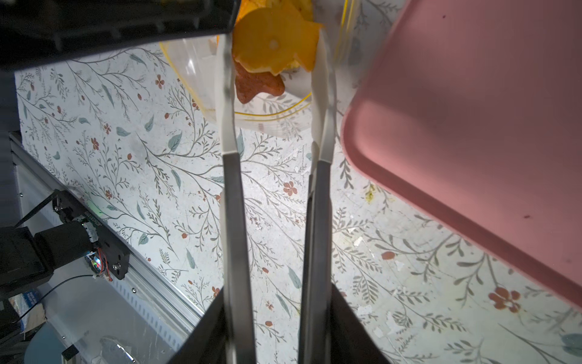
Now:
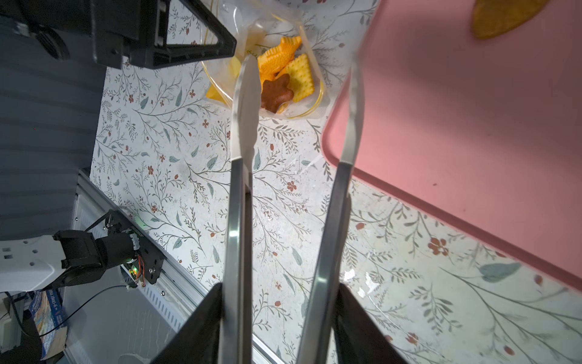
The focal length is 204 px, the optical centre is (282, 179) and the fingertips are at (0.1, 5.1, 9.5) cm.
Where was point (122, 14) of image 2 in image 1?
out of view
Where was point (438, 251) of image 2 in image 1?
[504, 304]
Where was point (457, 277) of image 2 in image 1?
[524, 340]
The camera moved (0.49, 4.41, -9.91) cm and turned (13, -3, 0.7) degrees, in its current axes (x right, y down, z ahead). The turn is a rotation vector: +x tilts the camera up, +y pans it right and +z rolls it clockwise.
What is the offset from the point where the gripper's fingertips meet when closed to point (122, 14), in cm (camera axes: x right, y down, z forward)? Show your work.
Match in image 1: out of view, so can't triangulate
Estimated depth ≈ 12.3 cm
Right of the camera ≈ -9.7 cm
Down from the camera ≈ -9.3 cm
Offset = (right, down, depth) − fingertips = (-9.7, -9.3, 12.3) − (0.1, 5.1, 9.5) = (-9.8, -14.4, 2.8) cm
Between the fingers? no
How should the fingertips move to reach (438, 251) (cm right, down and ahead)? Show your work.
Match in image 1: (504, 304)
Lens distortion: small
Corrected for the turn = (504, 304) rotated by (-13, 3, -0.7) degrees = (581, 389)
Disparity in x = 581 − 438 = 143 px
Pixels from centre = 581 − 282 = 299 px
Depth = (focal length × move right − pixels from centre × move ahead) / disparity = (204 × 0.49 − 299 × (-9.91)) / 143 = (99.96 − (-2963.09)) / 143 = 3063.05 / 143 = 21.4 cm
Right of the camera ≈ 16.5 cm
Down from the camera ≈ 7.0 cm
Offset = (right, down, depth) − fingertips = (16.5, 7.0, 21.4) − (0.1, 5.1, 9.5) = (16.4, 1.9, 11.9) cm
Between the fingers? no
